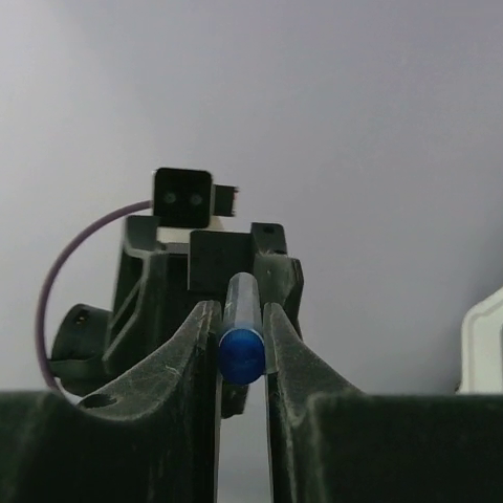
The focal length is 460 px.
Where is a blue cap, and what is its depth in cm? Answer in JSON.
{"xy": [240, 350], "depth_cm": 11.5}
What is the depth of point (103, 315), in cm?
32.9
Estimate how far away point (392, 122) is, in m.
0.637
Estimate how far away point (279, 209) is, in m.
0.670
